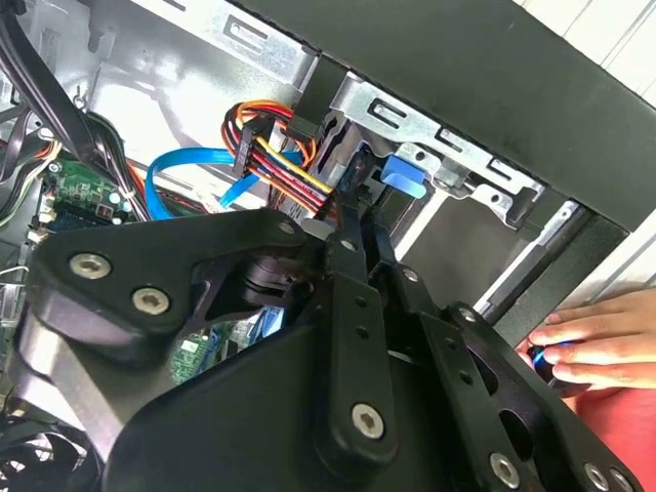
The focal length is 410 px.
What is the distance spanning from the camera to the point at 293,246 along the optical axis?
0.11 meters

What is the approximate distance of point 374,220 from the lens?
150 mm

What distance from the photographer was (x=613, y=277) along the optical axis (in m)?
0.39

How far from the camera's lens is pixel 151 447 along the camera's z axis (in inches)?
2.07

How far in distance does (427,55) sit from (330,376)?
92 mm

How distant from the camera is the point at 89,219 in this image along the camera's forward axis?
29.4cm

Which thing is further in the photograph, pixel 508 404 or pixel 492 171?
pixel 492 171

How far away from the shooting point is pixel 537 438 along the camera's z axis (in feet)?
0.29

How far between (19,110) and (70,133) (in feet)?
0.20

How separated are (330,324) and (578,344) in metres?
0.38

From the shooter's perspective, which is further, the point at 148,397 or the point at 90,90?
the point at 90,90

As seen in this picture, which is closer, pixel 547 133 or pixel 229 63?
pixel 547 133

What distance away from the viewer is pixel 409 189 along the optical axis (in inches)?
5.83

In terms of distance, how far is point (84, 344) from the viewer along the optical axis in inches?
2.59

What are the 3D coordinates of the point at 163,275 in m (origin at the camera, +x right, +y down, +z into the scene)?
(-0.030, 0.006, 0.075)

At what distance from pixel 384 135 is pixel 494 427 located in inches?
3.56

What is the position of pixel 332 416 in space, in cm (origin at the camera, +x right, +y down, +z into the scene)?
(0.1, 2.6, 6.1)

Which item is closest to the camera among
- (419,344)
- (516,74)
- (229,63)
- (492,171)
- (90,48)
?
(419,344)

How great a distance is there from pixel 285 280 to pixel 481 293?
101 millimetres

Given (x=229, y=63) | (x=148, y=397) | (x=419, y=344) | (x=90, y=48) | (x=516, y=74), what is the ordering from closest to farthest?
(x=148, y=397) → (x=419, y=344) → (x=516, y=74) → (x=90, y=48) → (x=229, y=63)

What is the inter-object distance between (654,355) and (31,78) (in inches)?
18.36

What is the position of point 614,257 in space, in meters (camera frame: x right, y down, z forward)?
(0.271, 0.013, 0.378)

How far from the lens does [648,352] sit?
1.136ft
